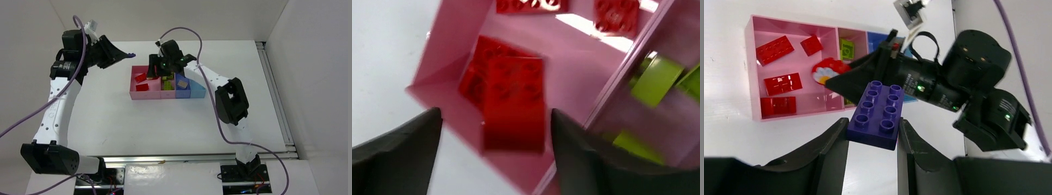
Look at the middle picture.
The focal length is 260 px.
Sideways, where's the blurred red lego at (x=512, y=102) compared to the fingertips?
Maybe 1.0 centimetres to the right.
